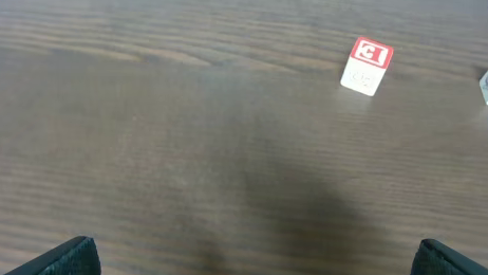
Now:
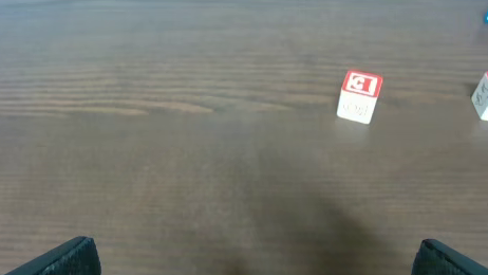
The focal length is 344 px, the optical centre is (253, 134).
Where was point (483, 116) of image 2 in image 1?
out of view
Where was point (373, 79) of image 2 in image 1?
[384, 50]
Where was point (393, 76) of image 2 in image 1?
[401, 50]
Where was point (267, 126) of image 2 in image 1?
[266, 87]
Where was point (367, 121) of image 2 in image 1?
[371, 93]
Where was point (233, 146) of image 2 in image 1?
[229, 104]
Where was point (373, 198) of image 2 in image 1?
[369, 172]
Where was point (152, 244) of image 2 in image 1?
[134, 198]
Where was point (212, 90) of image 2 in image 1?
[211, 43]
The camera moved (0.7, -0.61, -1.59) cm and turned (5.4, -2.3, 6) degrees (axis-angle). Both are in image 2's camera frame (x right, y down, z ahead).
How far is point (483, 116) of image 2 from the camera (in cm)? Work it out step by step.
Match in image 1: out of view, so can't triangulate
Depth: about 29.6 cm
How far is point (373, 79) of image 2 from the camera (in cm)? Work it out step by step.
Match in image 1: (384, 50)
Lens distortion: small
Corrected for the turn = (384, 50) rotated by (-5.4, 2.3, -6) degrees = (389, 69)
Shift in x = 389 - 373 = 16 px
Pixels from centre = 389 - 253 = 136 px
Depth = (focal length * move right - pixels from centre * move ahead) / shift = (344 * 0.7 - 136 * (-1.59)) / 16 = (240.8 - (-216.24)) / 16 = 457.04 / 16 = 28.6 cm
